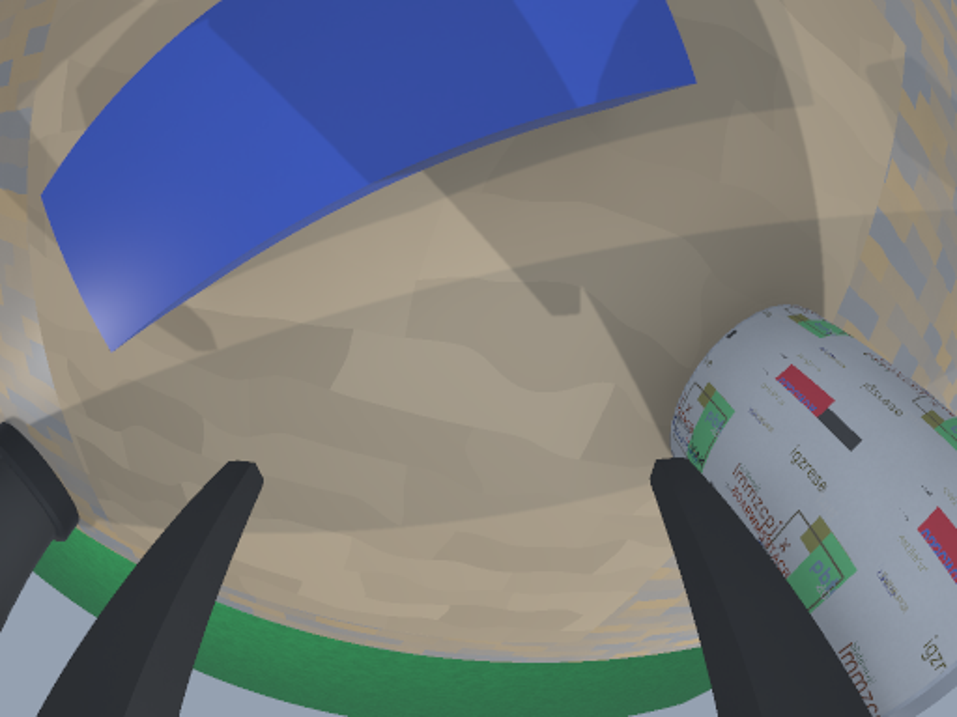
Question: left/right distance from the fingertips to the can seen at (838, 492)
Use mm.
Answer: From here, 76 mm to the right.

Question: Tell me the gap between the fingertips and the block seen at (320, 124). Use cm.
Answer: Estimated at 7.2 cm.

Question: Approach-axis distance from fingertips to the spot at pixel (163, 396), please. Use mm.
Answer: About 25 mm.

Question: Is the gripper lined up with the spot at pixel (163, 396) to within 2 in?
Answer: no

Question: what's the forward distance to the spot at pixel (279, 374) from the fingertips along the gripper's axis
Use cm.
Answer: 2.8 cm or so.

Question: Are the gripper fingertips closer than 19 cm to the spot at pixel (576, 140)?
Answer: yes

